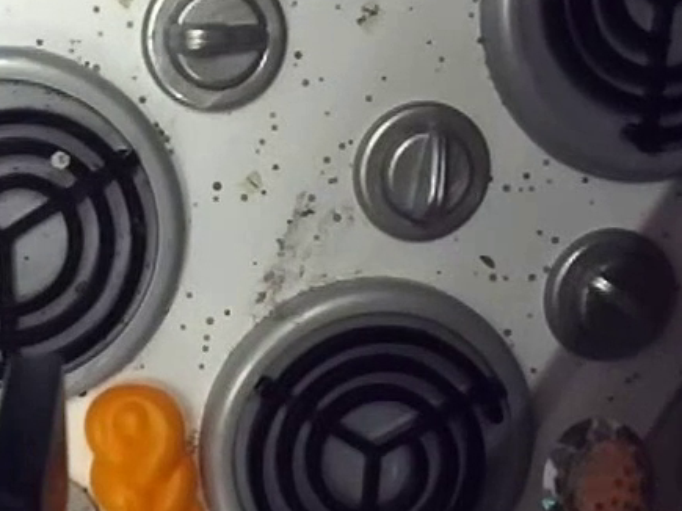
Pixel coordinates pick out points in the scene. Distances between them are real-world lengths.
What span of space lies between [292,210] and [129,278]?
0.067 m

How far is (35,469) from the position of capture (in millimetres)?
122

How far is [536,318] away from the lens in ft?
1.537

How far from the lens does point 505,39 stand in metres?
0.430

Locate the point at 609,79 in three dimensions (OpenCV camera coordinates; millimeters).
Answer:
(97, -65, 444)

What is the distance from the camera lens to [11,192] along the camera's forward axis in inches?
15.66

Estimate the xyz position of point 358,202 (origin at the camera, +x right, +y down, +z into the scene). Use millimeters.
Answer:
(6, -20, 439)

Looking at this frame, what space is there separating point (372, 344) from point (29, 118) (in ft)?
0.502

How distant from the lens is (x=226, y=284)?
0.432 meters

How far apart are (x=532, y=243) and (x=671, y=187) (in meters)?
0.059

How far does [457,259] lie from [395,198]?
3.7 centimetres

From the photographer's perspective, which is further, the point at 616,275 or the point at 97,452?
the point at 616,275

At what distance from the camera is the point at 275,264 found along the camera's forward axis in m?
0.435

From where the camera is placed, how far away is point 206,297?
1.413ft

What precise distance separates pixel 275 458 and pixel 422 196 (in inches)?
4.50

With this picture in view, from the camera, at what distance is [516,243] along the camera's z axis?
0.459m

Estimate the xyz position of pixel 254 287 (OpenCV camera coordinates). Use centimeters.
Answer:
(-3.3, 1.2, 43.5)

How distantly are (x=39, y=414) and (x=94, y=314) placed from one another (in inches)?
11.21

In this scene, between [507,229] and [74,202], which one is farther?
[507,229]

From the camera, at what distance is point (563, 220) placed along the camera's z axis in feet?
1.518
